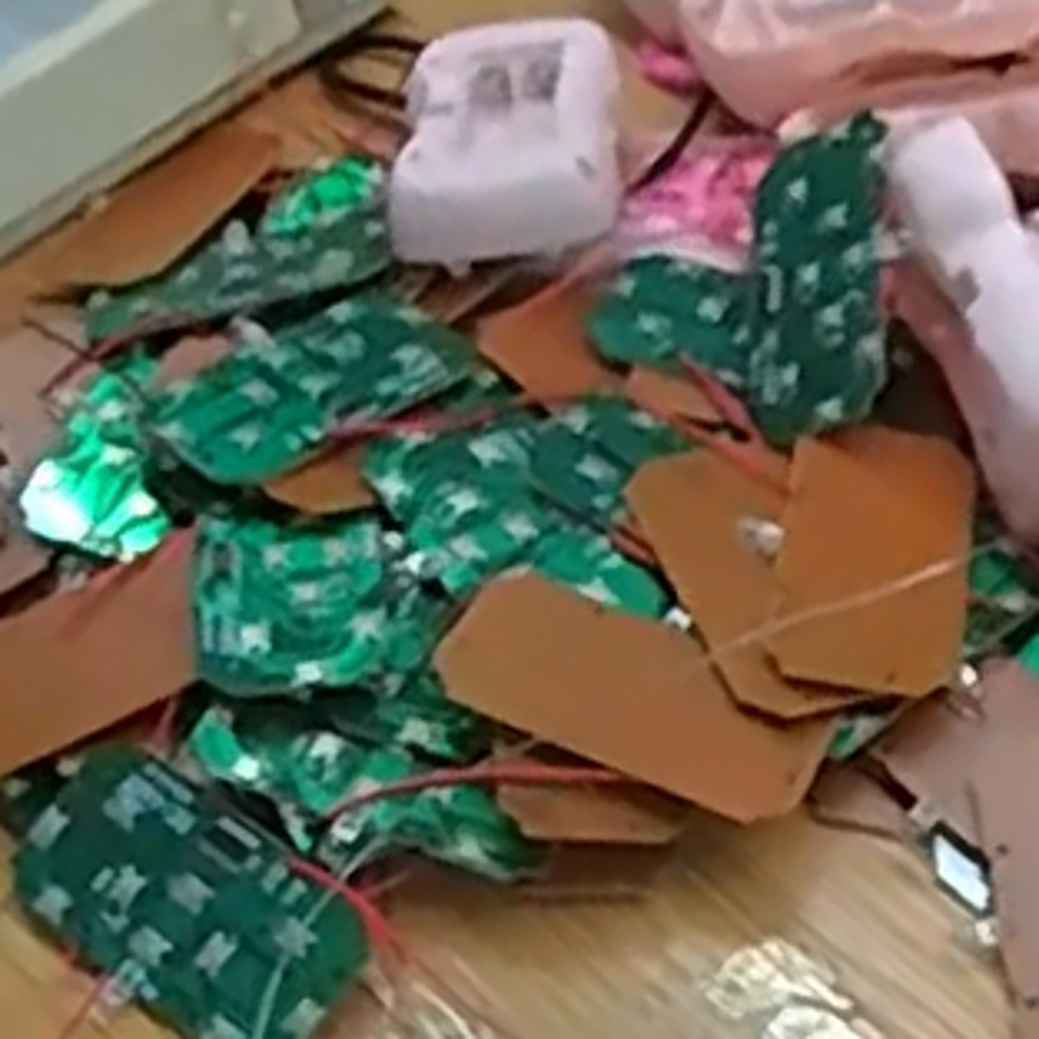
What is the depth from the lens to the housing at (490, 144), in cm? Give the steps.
Opposite edges: (501, 22), (501, 262)
True span parallel to the image plane ≈ 5.8 cm
Span in the image = 262 − 22 = 240 px
Focal length ≈ 1930 px
Depth = focal length × true span ÷ span in the image = 1930 × 5.8 ÷ 240 = 46.6 cm
